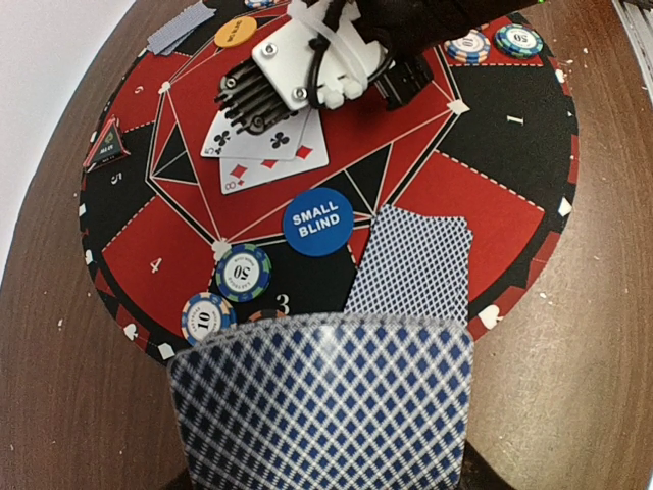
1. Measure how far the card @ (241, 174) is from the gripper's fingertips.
20.9 cm
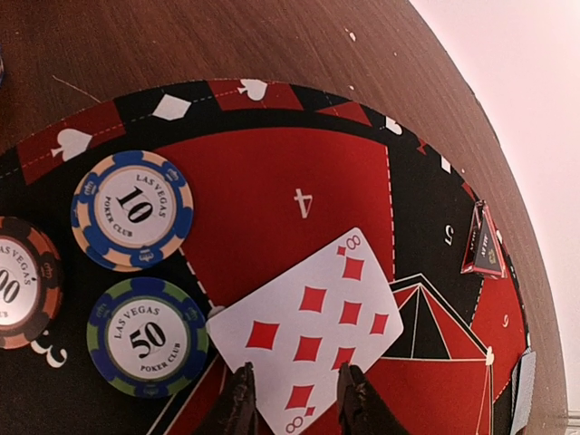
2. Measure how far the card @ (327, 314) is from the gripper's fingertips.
3.7 cm
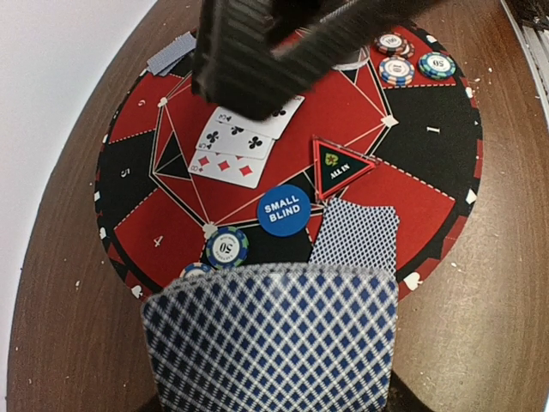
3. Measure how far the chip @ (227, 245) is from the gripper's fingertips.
17.1 cm
